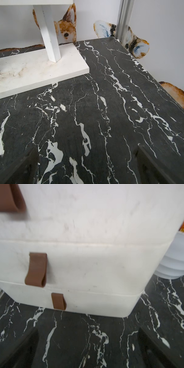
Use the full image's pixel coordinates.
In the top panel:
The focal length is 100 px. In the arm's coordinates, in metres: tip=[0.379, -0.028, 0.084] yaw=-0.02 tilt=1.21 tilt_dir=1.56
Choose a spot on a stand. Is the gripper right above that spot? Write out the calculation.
Stand: at (16, 76)
Going straight down, the gripper lands at: (88, 167)
Gap right in the image ≈ -0.183 m
Gap up in the image ≈ 0.174 m
Image right, in the arm's axes = (cos(yaw), sin(yaw)) = (cos(-0.02), sin(-0.02)) = (1.000, -0.020)
Image up, in the arm's axes = (-sin(yaw), cos(yaw)) = (0.020, 1.000)
Move = gap right * image right + gap up * image up = -0.183 * (1.000, -0.020) + 0.174 * (0.020, 1.000) = (-0.180, 0.178) m
Target = tip + move = (0.379, -0.028) + (-0.180, 0.178) = (0.199, 0.150) m
Length of the move = sqrt((-0.180)^2 + 0.178^2) = 0.253 m
Lined up (within 0.02 m)? 0.253 >= 0.02, so no
